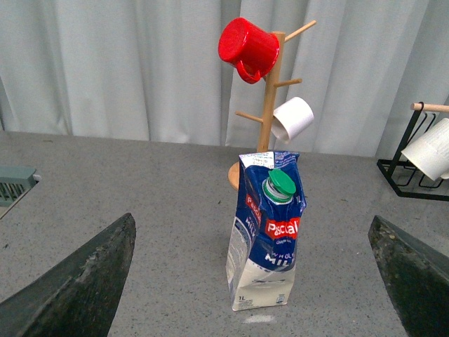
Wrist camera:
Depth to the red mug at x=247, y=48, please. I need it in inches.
about 16 in
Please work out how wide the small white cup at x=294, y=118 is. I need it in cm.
about 8 cm
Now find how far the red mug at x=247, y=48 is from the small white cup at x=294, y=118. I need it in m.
about 0.17 m
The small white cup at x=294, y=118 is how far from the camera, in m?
about 0.52 m
